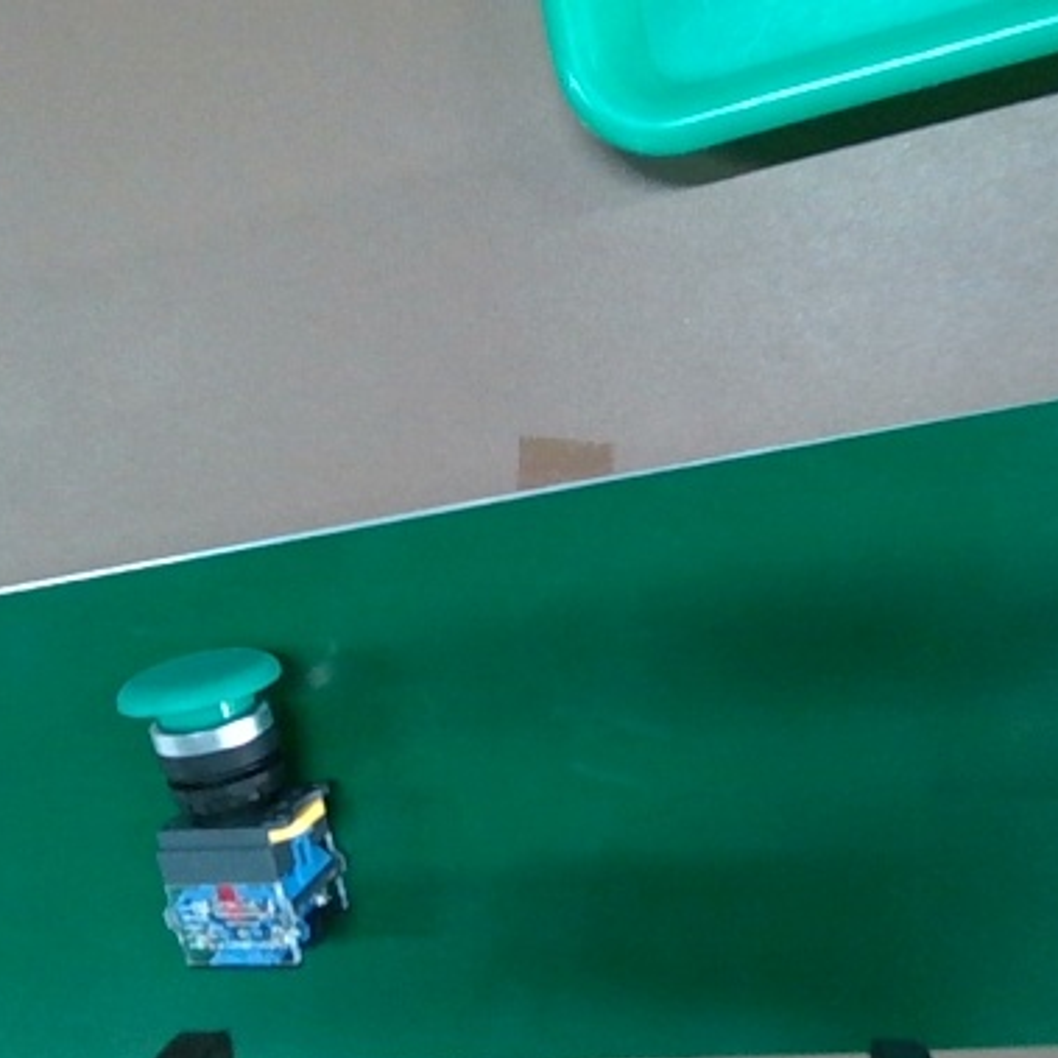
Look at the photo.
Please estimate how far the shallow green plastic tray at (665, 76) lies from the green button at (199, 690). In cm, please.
20.0

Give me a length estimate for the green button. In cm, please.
3.9

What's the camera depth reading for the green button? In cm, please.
26.1

